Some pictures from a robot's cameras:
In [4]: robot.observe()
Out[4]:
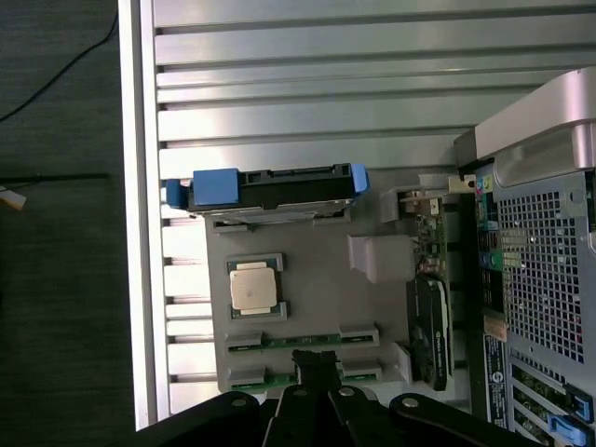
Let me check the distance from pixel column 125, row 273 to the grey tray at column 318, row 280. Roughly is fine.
1.1 m
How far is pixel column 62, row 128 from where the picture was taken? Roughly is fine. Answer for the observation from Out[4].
1.3 m
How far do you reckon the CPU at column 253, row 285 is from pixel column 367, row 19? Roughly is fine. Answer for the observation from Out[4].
0.3 m
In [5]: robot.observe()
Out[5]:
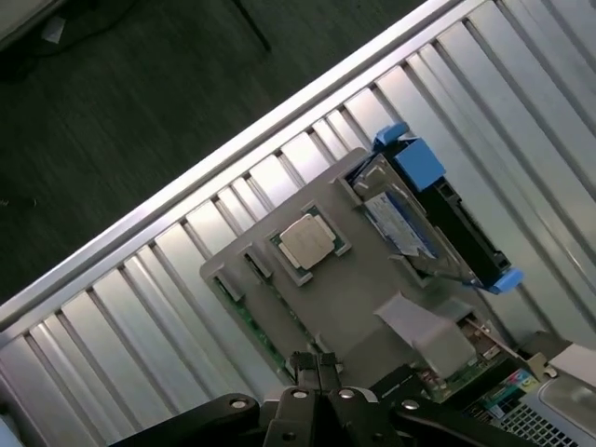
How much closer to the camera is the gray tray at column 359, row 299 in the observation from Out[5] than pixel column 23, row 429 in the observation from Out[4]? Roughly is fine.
0.9 m
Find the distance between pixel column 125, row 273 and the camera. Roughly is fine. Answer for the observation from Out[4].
1.2 m
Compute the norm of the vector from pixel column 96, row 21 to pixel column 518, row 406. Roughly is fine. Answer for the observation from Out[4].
1.6 m
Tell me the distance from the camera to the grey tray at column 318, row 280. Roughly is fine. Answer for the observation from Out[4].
0.4 m
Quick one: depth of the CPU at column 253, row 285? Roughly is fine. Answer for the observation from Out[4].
0.4 m
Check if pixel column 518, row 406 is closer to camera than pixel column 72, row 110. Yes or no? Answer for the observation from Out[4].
Yes
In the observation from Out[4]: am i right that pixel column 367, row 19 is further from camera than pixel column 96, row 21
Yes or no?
No
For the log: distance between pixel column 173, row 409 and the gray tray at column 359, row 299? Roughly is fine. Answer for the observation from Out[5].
0.2 m
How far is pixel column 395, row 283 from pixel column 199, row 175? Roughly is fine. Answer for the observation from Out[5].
0.2 m
